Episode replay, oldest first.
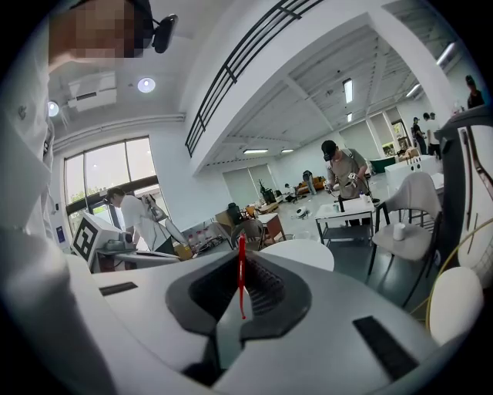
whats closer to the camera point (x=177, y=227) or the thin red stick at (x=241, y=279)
The thin red stick at (x=241, y=279)
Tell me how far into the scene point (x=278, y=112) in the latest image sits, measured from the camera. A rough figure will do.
8 feet
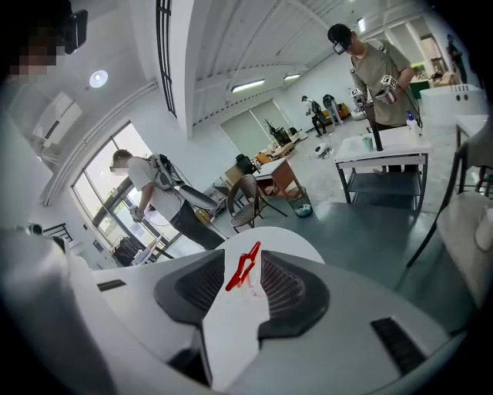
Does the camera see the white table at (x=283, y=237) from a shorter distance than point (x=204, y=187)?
Yes
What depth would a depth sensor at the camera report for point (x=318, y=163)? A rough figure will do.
8 feet
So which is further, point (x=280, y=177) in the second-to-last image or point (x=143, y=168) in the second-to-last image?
Point (x=280, y=177) in the second-to-last image
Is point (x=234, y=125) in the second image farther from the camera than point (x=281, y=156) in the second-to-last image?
No
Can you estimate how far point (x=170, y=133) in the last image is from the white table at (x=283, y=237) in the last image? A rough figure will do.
14 feet
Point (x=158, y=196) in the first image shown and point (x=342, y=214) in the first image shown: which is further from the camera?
Point (x=158, y=196) in the first image shown
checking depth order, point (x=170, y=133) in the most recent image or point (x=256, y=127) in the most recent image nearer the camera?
Point (x=170, y=133) in the most recent image
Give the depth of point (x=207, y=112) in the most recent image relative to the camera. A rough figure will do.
10 feet
